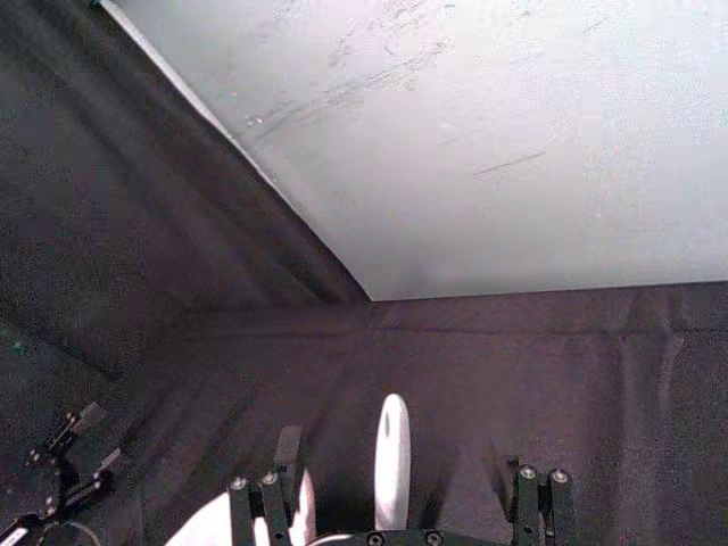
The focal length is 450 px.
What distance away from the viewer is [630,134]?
1.784ft

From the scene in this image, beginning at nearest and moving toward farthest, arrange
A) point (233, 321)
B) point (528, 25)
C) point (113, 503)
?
point (528, 25)
point (113, 503)
point (233, 321)

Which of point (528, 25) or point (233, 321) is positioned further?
point (233, 321)

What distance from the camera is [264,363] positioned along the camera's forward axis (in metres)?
0.563

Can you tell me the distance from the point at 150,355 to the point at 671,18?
911mm

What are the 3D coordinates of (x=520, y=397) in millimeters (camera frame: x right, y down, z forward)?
(112, 88, 318)

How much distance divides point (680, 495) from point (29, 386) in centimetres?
92.7

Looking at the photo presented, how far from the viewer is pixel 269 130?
0.815 meters

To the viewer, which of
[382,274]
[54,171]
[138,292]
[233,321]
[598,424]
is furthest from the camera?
[382,274]

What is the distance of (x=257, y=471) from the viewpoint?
433 millimetres

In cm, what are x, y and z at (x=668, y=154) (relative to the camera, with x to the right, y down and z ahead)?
(37.2, -14.7, 54.3)

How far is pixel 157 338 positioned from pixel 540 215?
743 mm

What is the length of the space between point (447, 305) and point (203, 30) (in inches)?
23.77

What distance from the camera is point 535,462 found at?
0.284 meters

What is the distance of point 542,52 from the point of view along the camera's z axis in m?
0.516

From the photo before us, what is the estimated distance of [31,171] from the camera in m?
0.746

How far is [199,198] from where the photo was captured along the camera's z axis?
88.4cm

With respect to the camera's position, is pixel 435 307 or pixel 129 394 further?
pixel 129 394

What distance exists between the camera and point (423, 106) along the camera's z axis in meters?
0.638

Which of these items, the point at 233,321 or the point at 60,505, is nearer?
the point at 60,505

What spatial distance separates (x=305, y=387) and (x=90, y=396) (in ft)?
1.936

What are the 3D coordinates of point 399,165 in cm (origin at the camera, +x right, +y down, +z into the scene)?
(6.0, -18.0, 74.2)

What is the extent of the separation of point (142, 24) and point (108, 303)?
1.643 feet
